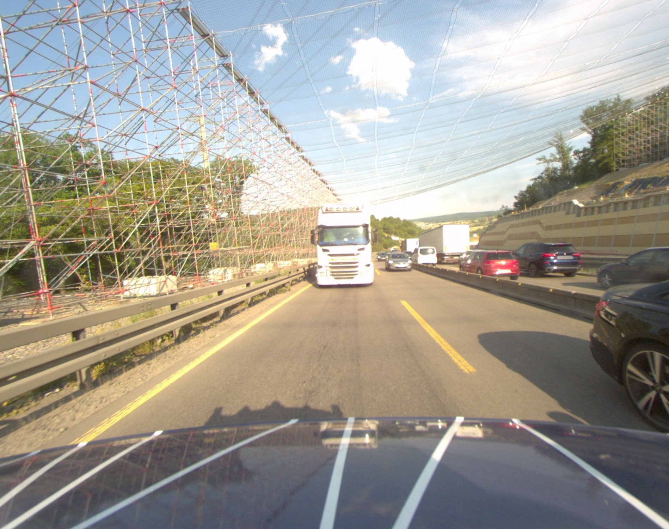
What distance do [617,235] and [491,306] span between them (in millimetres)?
79608

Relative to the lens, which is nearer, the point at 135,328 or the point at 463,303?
the point at 135,328

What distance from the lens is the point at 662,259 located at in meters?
8.70

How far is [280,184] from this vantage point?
3969cm

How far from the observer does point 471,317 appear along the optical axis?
7.50 m

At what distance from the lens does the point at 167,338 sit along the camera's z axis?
17.0 ft

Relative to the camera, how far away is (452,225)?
31552 mm

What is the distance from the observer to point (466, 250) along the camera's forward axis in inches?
1243

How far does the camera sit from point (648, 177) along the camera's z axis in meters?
71.1

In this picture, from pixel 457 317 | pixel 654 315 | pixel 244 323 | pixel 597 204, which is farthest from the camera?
pixel 597 204

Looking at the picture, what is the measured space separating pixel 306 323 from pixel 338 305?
2545 millimetres

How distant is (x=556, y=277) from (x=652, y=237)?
63.2 meters

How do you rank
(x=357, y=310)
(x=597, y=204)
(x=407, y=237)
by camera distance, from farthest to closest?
(x=597, y=204), (x=407, y=237), (x=357, y=310)

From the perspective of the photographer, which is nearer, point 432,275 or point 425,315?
point 425,315

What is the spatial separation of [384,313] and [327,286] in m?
5.30

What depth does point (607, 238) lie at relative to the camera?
67.7 metres

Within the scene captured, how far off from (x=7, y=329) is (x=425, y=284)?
14929 millimetres

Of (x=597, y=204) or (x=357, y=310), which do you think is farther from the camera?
(x=597, y=204)

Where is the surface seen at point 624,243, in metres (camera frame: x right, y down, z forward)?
(60.02, -4.34, 62.96)

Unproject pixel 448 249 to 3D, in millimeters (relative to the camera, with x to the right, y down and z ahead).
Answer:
(11527, -1555, 31688)

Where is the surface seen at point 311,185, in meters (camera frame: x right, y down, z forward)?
(-3.47, -12.11, 49.47)

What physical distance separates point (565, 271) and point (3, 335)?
792 inches

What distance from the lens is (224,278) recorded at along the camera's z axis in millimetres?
21552
